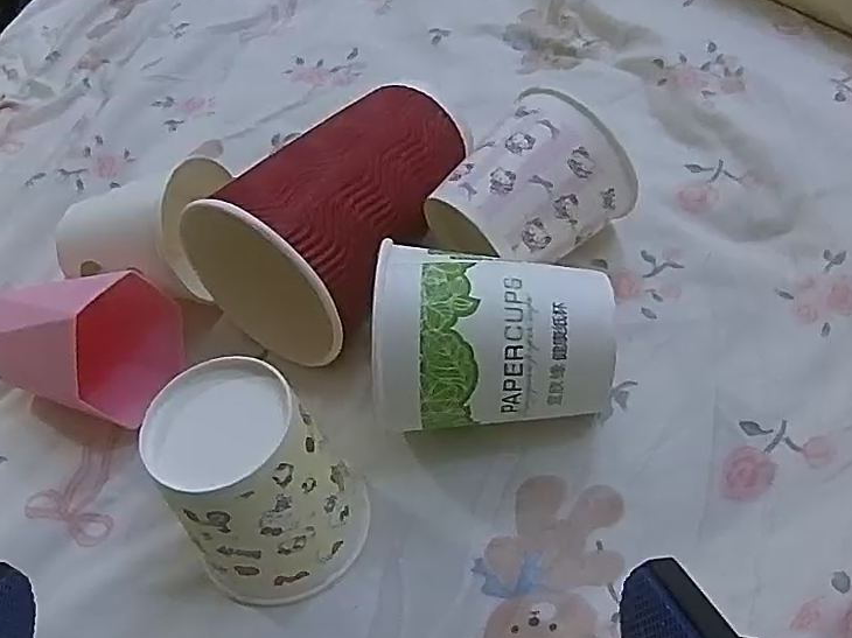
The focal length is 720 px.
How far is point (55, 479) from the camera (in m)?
0.314
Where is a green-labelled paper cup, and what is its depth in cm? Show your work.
Pixel: (490, 339)
Opposite edges: (371, 340), (615, 340)
Size in the image = 615 - 371 = 244 px
Actual size ~ 8.3 cm
Distance = focal length * actual size / size in the image = 720 * 8.3 / 244 = 24.5 cm
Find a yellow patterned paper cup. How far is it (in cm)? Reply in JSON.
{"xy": [263, 485], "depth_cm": 21.7}
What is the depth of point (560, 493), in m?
0.246
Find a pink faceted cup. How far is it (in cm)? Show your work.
Pixel: (85, 346)
Opposite edges: (61, 406), (110, 272)
Size in the image = sqrt((110 - 61)**2 + (406 - 272)**2) = 143 px
Actual size ~ 6.1 cm
Distance = focal length * actual size / size in the image = 720 * 6.1 / 143 = 30.7 cm
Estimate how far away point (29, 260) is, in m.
0.410
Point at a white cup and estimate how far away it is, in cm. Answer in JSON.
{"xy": [111, 236], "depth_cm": 32.7}
